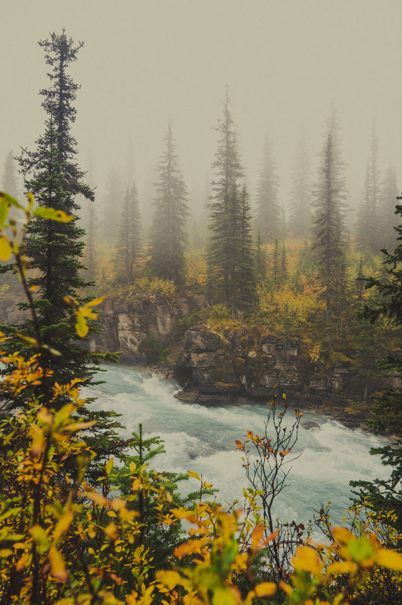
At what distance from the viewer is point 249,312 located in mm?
19828

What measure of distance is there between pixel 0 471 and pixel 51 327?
9.94 ft

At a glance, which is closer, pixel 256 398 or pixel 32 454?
pixel 32 454

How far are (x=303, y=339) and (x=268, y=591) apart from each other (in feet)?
56.7

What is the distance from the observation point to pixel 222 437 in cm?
1229

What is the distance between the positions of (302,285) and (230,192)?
9564 millimetres

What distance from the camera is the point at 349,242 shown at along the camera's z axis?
1236 inches

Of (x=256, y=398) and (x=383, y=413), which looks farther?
(x=256, y=398)

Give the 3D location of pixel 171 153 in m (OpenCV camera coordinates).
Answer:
(-3.45, -17.17, 29.98)

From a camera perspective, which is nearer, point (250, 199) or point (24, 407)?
point (24, 407)

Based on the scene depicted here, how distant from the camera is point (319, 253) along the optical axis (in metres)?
24.4

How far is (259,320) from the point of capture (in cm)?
1862

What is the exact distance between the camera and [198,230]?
38.6 metres

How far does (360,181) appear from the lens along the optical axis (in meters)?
58.5

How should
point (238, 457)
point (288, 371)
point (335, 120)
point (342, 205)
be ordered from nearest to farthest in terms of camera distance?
point (238, 457), point (288, 371), point (342, 205), point (335, 120)

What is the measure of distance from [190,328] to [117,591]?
51.2ft

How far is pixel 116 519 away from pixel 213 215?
2280 centimetres

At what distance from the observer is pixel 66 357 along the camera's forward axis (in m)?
5.62

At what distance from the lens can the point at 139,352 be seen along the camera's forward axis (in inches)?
853

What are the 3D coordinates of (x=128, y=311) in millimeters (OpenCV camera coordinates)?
(-6093, 743, 21984)

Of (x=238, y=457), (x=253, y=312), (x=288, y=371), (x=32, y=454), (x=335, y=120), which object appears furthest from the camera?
(x=335, y=120)

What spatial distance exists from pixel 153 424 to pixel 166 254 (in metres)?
16.1

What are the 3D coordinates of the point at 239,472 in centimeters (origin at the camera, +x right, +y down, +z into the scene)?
(145, 638, 982)
